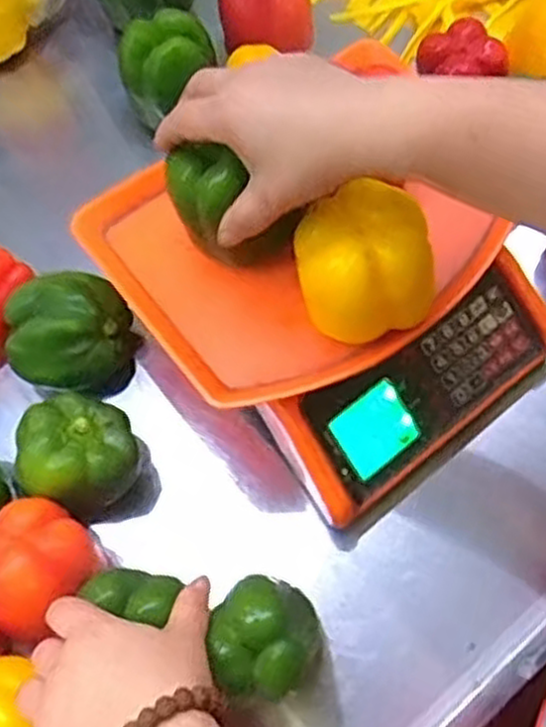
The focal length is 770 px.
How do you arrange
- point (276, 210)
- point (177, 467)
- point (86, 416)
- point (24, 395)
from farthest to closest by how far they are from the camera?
1. point (177, 467)
2. point (24, 395)
3. point (86, 416)
4. point (276, 210)

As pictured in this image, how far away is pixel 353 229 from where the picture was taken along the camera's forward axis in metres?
0.46

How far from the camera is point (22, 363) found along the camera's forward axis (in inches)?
23.48

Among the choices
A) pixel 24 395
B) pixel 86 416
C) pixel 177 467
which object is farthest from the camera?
pixel 177 467

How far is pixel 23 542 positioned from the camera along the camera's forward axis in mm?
509

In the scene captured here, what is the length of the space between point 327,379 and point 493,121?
201mm

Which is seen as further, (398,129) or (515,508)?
(515,508)

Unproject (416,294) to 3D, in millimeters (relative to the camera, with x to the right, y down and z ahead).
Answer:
(89, -43, 465)

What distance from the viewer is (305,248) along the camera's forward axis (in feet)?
1.53

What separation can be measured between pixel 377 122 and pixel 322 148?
33mm

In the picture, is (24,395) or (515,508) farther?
(515,508)

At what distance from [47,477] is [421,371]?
0.895ft

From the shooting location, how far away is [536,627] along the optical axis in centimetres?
54.6

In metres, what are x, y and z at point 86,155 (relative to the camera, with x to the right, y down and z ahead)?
(-0.211, -0.241, 0.898)

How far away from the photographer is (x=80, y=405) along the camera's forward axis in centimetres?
56.7

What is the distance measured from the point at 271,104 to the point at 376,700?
15.73 inches

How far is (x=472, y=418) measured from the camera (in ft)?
1.93

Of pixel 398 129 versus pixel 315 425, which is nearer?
pixel 398 129

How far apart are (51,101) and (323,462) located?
0.53 meters

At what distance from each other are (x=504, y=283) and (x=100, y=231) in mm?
300

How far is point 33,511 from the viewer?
20.97 inches

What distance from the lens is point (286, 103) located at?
39.3cm

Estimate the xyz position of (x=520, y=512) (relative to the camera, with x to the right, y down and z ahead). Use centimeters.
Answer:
(27.2, 16.2, 83.0)
